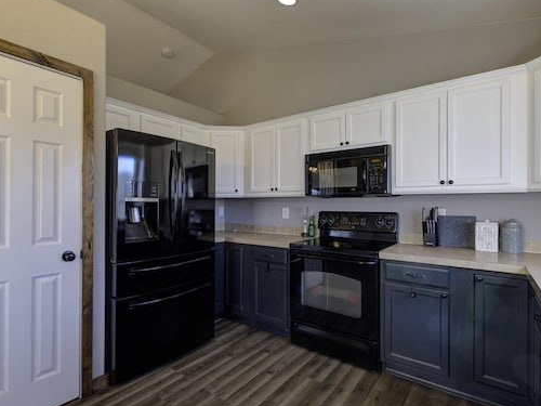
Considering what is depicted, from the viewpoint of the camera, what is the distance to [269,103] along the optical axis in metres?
3.88

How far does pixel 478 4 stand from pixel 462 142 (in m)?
0.96

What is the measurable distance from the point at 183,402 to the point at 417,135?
104 inches

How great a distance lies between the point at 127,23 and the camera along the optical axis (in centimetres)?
299

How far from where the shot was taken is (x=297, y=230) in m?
3.64

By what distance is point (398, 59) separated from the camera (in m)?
2.98

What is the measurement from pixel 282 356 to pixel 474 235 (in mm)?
1869

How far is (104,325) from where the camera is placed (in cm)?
213

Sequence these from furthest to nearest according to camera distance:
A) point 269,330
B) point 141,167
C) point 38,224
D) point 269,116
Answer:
point 269,116 → point 269,330 → point 141,167 → point 38,224

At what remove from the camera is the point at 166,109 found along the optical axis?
389 cm

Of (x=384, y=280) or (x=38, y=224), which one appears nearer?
(x=38, y=224)

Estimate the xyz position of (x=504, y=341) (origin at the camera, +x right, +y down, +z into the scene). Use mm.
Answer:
(1433, 852, 1947)

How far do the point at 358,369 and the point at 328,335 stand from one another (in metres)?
0.34

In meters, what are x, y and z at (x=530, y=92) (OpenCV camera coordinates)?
(1.74, -0.74, 2.16)

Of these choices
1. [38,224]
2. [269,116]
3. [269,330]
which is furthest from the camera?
[269,116]

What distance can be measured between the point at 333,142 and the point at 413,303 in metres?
1.54

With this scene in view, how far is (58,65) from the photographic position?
190 cm

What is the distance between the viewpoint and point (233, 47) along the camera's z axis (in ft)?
12.1

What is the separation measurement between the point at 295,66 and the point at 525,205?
2578 mm

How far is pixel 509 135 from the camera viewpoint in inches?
87.2

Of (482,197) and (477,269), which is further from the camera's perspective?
(482,197)

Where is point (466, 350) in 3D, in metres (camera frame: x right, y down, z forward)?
(1.29, 0.97, 2.08)

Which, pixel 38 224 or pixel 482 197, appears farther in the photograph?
pixel 482 197
